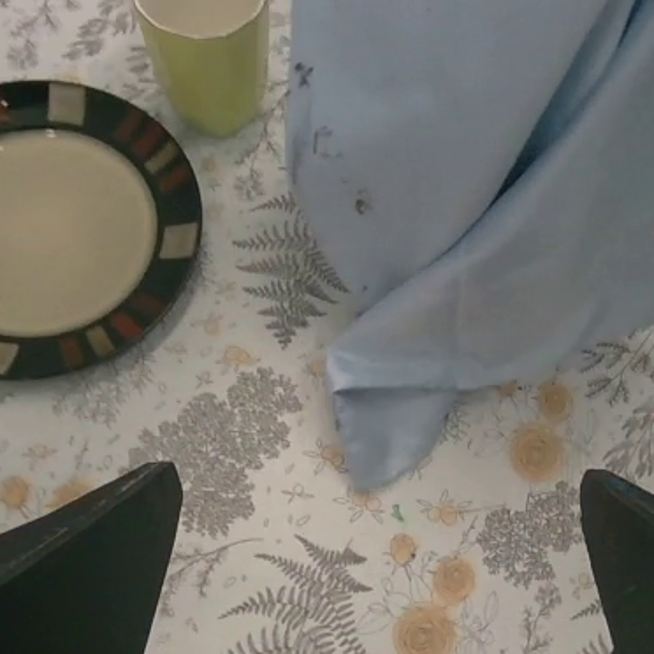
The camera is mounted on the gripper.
For 'the gripper does not have the cup on its ___ side' to be accurate in the camera view, which word goes in the blank, right or left?
[A] right
[B] left
=> A
With respect to the cup, does a leftward slide of the gripper in the camera image move it toward it or away from it?
[A] toward it
[B] away from it
=> A
